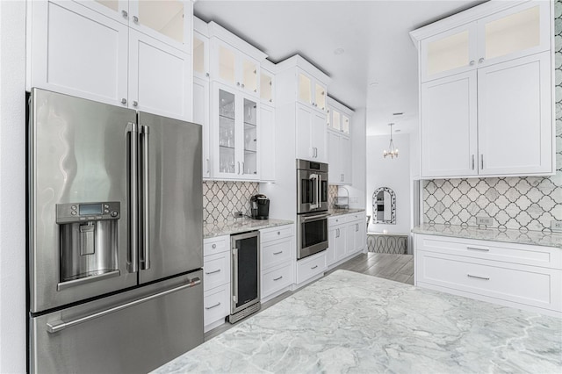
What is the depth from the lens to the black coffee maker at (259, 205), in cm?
349.0
